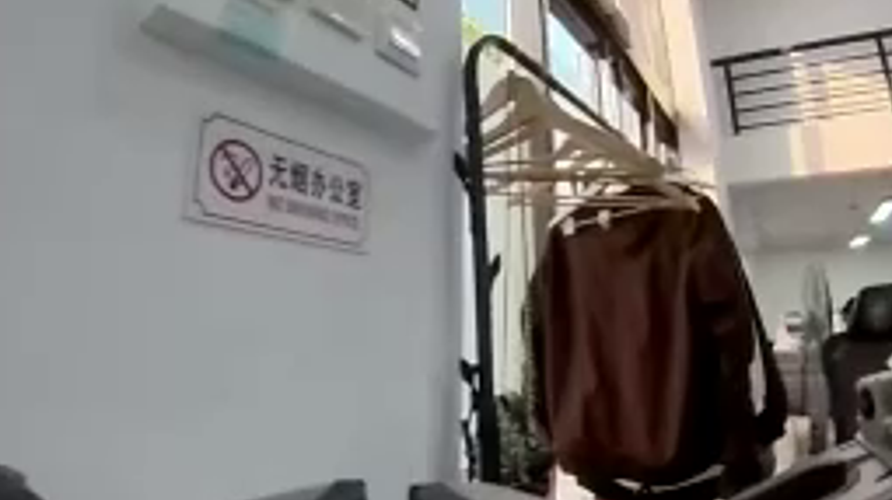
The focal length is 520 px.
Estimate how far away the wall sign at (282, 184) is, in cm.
59.4
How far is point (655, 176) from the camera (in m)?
0.958
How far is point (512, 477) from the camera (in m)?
0.710
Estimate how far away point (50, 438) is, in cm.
35.6
